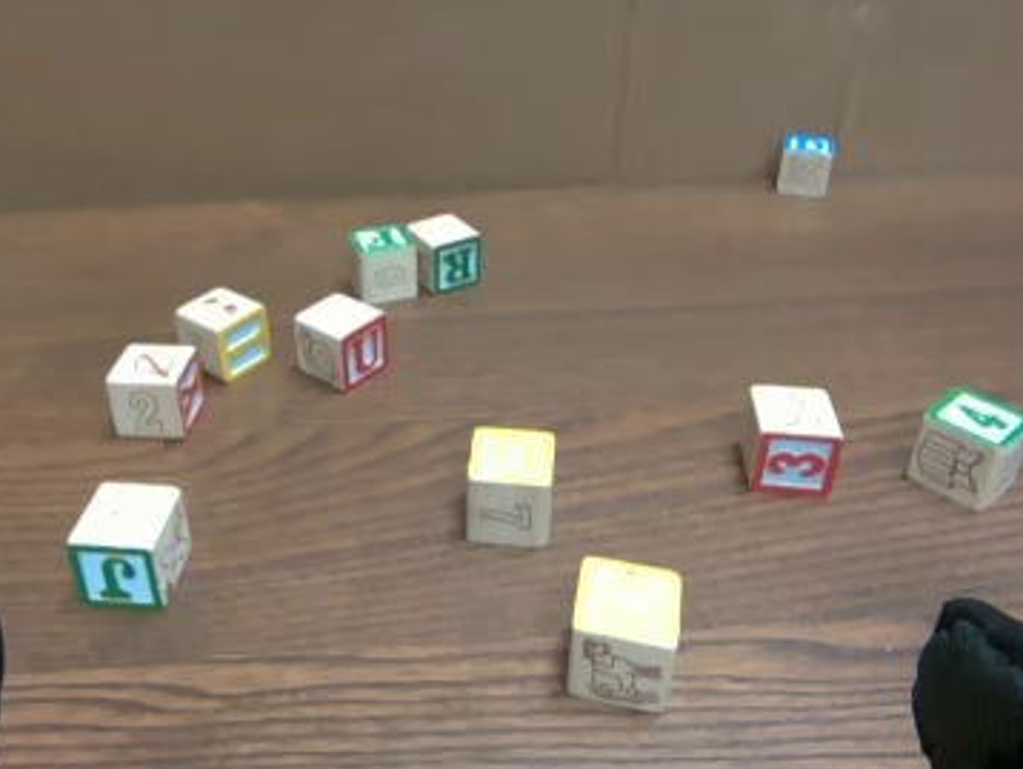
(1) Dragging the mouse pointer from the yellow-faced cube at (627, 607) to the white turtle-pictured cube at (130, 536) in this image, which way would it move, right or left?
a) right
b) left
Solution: b) left
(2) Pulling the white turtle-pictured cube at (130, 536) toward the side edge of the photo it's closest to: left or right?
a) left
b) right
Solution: a) left
